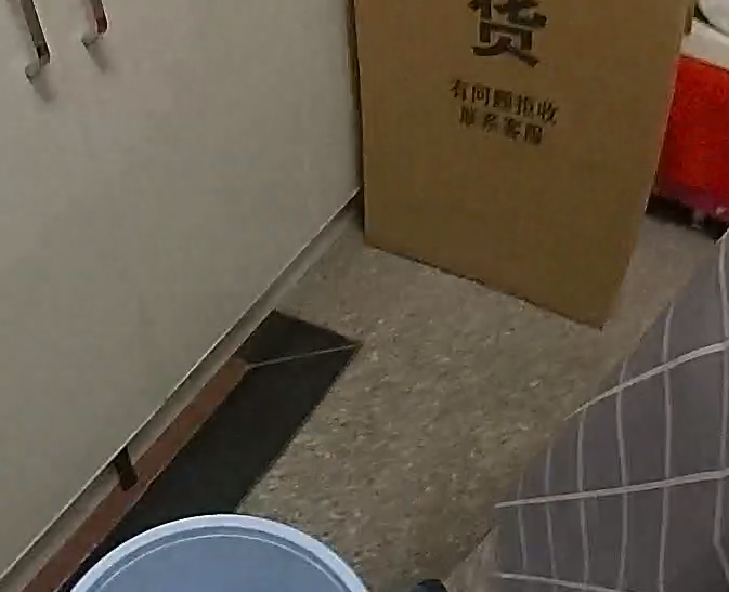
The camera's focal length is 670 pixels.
In the depth comparison of pixel 446,455 and pixel 421,253, the closer one is pixel 446,455.
In the depth comparison of pixel 653,331 and pixel 515,33, the closer one is pixel 653,331.
In the depth comparison of pixel 539,182 and pixel 399,235, the closer one is pixel 539,182.
From where the picture was taken, pixel 244,147 is about 78.9 centimeters away.
The direct distance between pixel 515,33 and pixel 446,455 works out to 54.8 centimeters.
